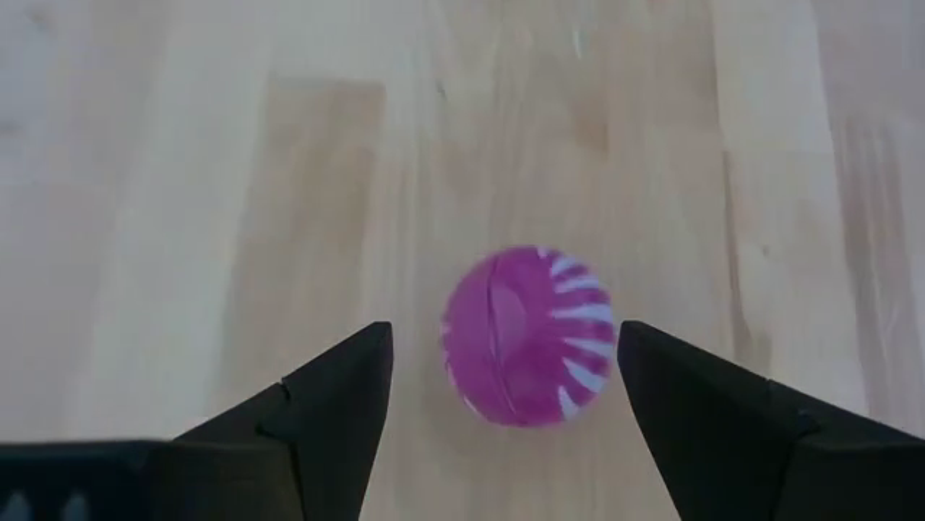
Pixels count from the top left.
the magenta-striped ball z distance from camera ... 13.0 centimeters
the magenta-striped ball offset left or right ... right 0.7 centimeters
